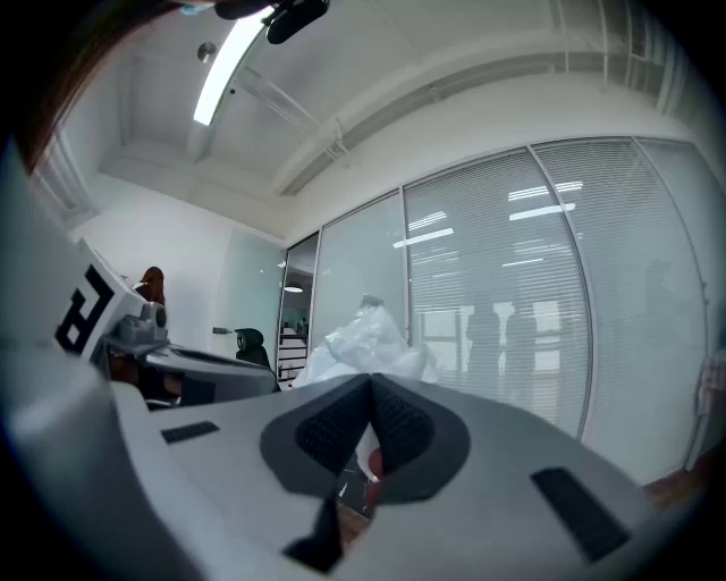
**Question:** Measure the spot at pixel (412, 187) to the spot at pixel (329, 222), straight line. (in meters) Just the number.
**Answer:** 1.045

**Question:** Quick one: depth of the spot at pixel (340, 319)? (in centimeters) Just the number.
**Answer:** 149.1

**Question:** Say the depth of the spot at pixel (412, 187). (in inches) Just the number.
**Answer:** 52.1

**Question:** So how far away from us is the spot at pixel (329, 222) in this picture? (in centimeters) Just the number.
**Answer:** 193.6

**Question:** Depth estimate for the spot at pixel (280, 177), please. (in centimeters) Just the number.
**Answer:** 232.0

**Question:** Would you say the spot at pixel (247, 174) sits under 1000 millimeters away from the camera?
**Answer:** no

